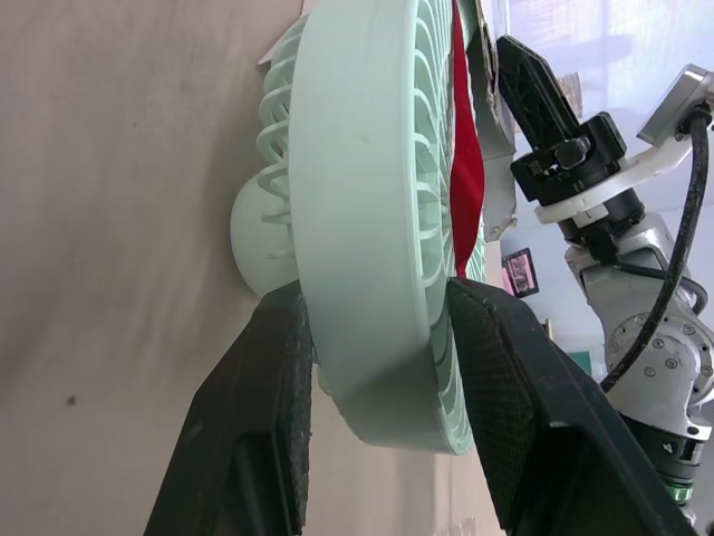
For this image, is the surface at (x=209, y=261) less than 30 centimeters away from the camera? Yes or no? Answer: yes
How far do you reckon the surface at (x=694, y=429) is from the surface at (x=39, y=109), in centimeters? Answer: It comes to 31.3 centimeters.
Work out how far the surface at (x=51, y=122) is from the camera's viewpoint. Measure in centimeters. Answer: 10.5 centimeters or so.
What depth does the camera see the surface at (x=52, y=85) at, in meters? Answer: 0.106 meters.
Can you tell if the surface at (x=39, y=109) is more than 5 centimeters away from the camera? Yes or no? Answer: yes
